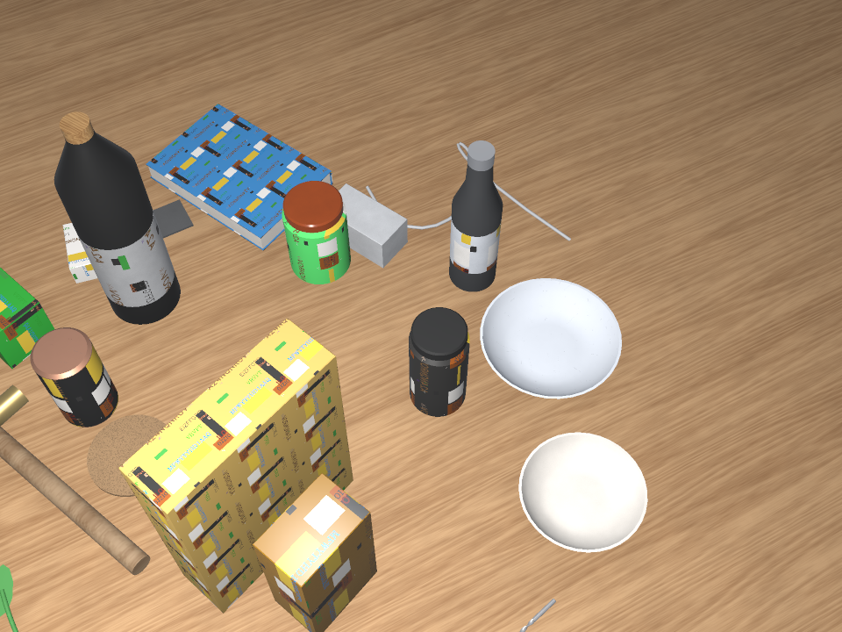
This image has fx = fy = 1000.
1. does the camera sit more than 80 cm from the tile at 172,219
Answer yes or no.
Yes.
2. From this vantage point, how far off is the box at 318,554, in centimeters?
90.8
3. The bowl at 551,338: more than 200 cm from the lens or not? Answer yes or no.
No.
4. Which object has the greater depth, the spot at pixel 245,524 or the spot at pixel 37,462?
spot at pixel 37,462
